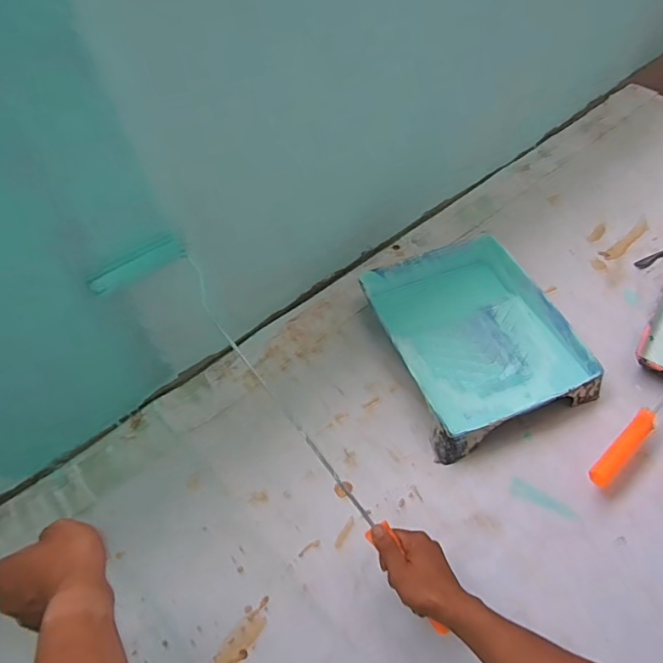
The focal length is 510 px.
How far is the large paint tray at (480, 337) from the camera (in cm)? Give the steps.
Opposite edges: (371, 269), (455, 462)
True span ≈ 35.5 cm
Span in pixels = √((455 − 371)² + (462 − 269)²) = 210 px
Distance = focal length × true span / span in pixels = 510 × 35.5 / 210 = 86.2 cm
